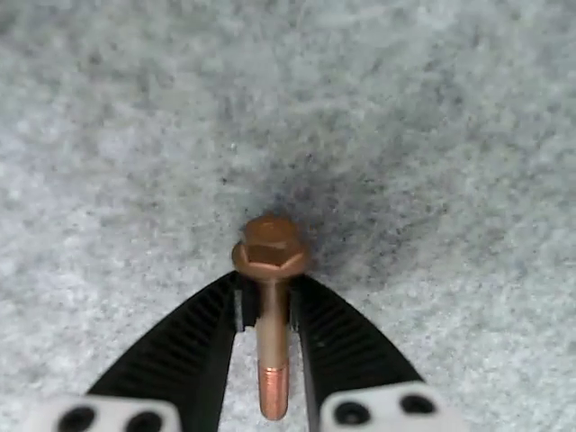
The distance from the camera to the spot at (488, 380) comes out to 6.1 inches.
The estimated distance from the bolt at (271, 256) to the spot at (483, 47) is 3.0 inches.
For the spot at (483, 47) versus the spot at (103, 281), the deeper object is the spot at (103, 281).
